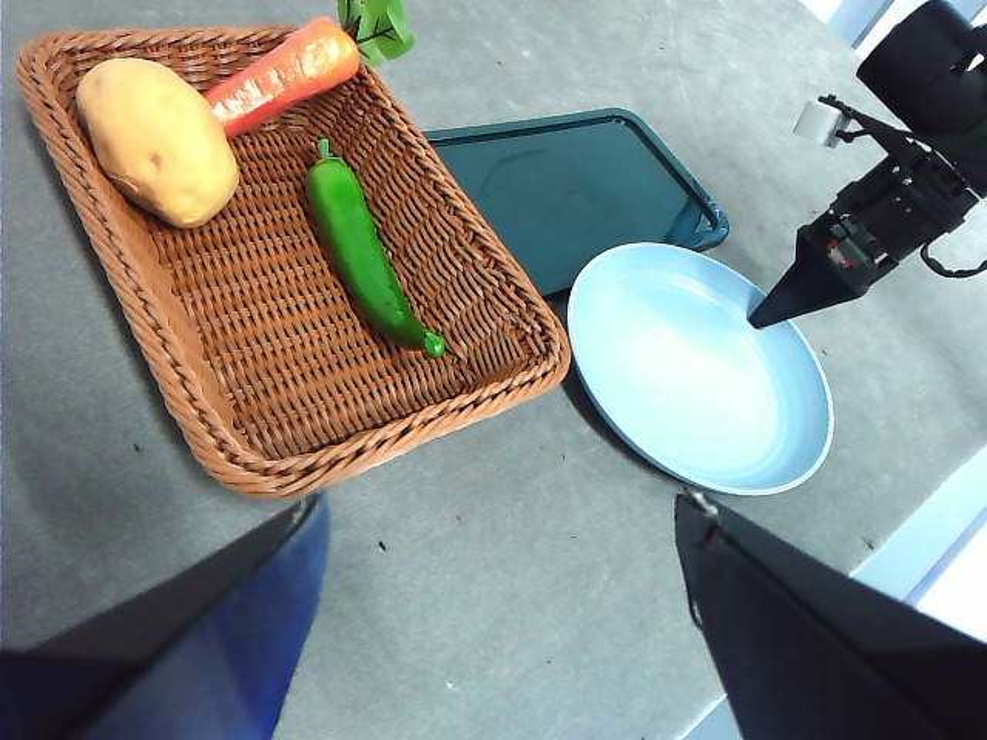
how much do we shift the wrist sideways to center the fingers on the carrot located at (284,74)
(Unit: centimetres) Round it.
13 cm left

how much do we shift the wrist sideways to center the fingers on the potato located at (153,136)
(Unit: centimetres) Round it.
17 cm left

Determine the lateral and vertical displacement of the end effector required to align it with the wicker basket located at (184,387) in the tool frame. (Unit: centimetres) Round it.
13 cm left / 4 cm down

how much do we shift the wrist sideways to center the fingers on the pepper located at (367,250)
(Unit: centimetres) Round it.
8 cm left

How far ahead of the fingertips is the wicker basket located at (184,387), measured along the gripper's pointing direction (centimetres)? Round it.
15 cm

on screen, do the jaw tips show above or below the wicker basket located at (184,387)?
below

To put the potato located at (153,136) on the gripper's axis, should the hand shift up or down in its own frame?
up

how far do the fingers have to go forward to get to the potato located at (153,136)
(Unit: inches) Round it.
10 in

